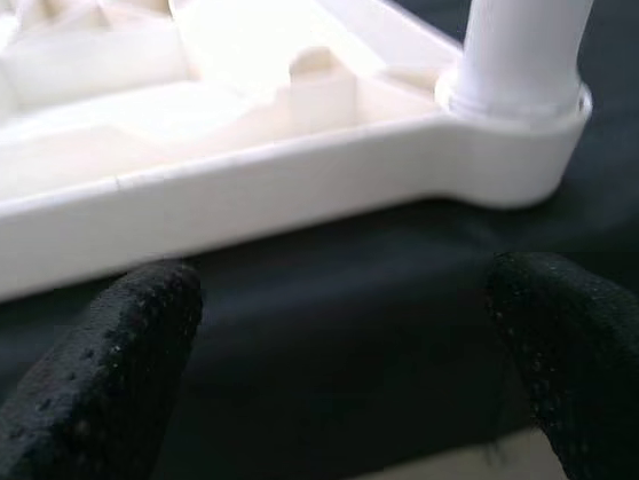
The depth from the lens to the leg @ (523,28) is 13.0 centimetres.
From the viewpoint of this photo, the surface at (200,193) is 14.1 centimetres away.
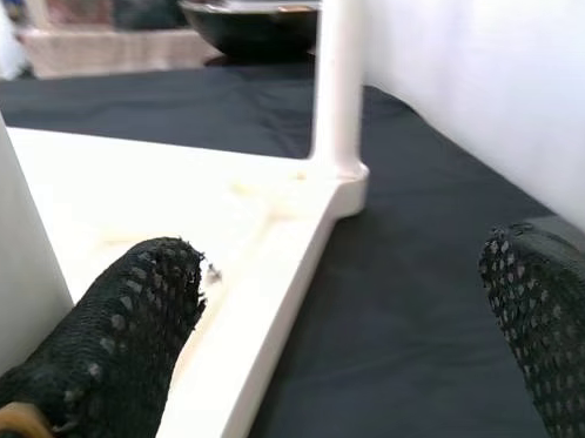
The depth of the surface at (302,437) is 23.6 centimetres.
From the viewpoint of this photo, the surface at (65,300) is 8.5 centimetres away.
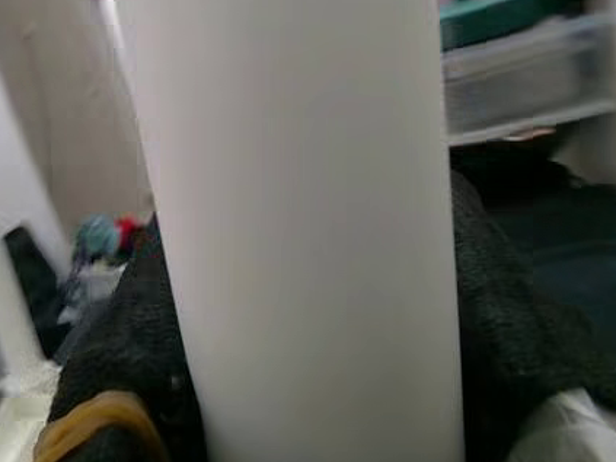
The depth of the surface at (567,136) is 93.2 centimetres.
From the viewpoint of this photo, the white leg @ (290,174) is 6.2 centimetres away.
